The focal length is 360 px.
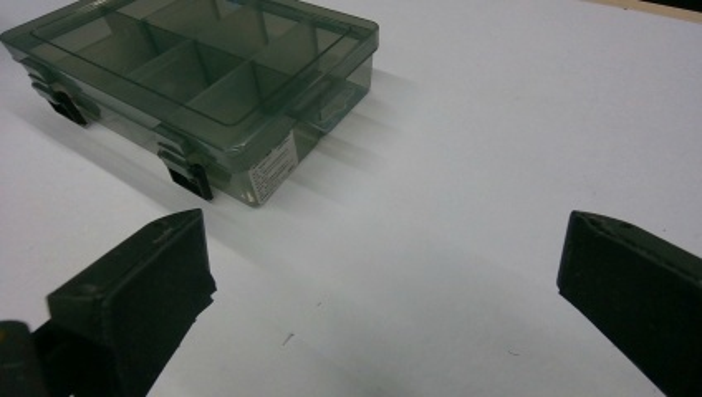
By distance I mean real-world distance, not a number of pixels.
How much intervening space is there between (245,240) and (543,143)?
0.609 ft

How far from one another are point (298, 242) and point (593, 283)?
13.0 centimetres

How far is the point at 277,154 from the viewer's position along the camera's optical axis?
0.187 metres

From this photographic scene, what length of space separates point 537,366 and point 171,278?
0.472 feet

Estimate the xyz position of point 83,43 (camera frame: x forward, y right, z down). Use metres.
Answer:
(0.232, -0.173, -0.100)

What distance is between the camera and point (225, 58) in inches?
8.57

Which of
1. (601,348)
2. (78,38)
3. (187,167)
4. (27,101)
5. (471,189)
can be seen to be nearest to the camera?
(601,348)

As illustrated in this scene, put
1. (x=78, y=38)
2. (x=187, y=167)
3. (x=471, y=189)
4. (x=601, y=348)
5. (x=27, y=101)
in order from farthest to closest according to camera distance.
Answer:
(x=27, y=101) > (x=78, y=38) > (x=471, y=189) > (x=187, y=167) > (x=601, y=348)

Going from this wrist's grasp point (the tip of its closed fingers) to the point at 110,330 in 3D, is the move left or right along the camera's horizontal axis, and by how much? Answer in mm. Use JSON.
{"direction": "left", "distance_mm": 47}

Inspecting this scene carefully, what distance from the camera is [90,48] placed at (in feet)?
0.721

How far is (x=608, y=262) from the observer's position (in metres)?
0.076

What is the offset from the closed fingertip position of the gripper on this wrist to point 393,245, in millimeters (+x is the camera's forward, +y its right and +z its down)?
(68, 13, 17)

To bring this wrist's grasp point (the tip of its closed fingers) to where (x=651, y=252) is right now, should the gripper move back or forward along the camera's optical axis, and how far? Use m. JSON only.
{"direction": "back", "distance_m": 0.044}

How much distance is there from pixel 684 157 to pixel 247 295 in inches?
10.26

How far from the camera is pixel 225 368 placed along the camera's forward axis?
0.481ft

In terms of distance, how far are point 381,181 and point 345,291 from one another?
0.069 meters

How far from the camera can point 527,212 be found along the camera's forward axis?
0.191 m

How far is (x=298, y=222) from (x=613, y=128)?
0.207 m

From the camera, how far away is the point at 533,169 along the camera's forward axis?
20.9 centimetres

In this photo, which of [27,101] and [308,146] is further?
[27,101]

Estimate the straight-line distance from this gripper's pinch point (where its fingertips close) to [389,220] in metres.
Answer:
0.077

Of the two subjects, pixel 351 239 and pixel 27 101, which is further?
pixel 27 101

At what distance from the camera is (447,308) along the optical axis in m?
0.160

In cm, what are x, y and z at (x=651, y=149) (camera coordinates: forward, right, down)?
(21.7, 18.3, -2.9)

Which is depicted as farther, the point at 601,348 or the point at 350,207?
the point at 350,207

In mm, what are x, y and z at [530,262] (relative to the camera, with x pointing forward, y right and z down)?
(173, 87, 31)

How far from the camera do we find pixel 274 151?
0.598ft
